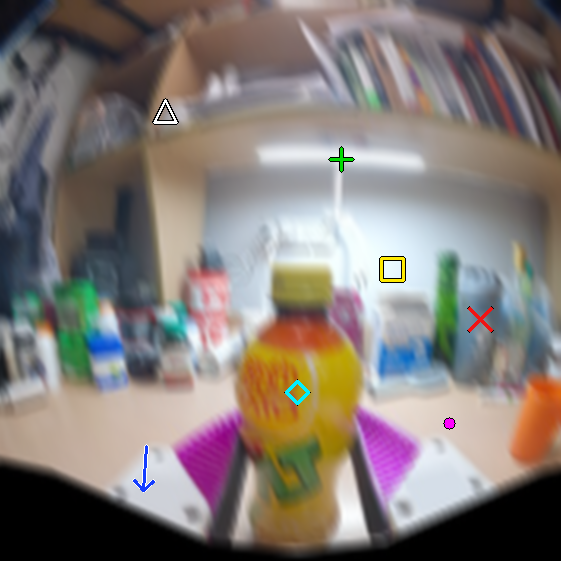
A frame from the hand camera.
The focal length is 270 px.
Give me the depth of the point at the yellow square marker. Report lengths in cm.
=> 69.9 centimeters
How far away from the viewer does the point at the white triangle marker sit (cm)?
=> 42.1 centimeters
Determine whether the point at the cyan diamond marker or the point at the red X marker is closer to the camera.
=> the point at the cyan diamond marker
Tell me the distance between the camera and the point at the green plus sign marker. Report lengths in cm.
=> 46.0 centimeters
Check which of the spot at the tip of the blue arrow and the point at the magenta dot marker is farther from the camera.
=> the point at the magenta dot marker
